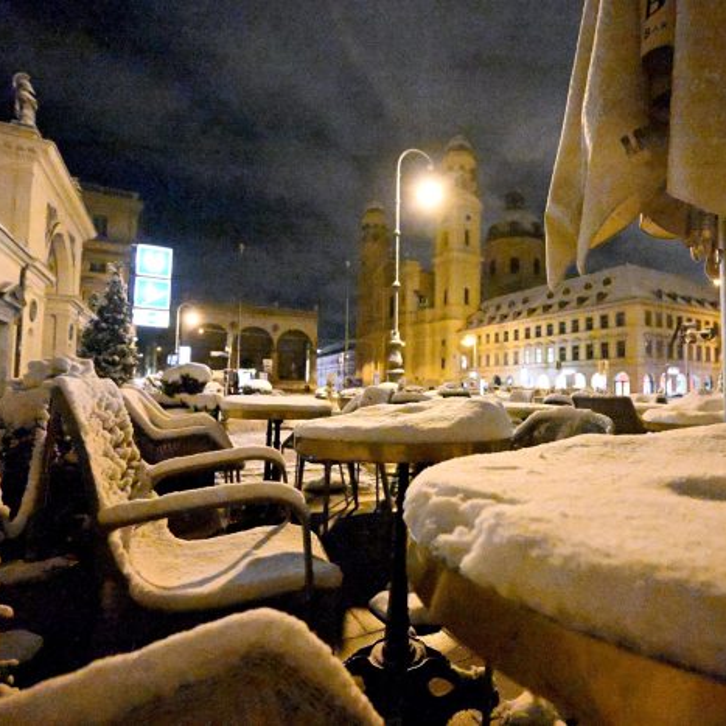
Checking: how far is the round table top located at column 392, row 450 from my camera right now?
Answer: approximately 1.64 m
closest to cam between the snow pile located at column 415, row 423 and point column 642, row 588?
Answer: point column 642, row 588
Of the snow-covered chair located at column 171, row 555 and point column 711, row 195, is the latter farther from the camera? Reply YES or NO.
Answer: NO
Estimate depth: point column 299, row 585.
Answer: approximately 1.53 m
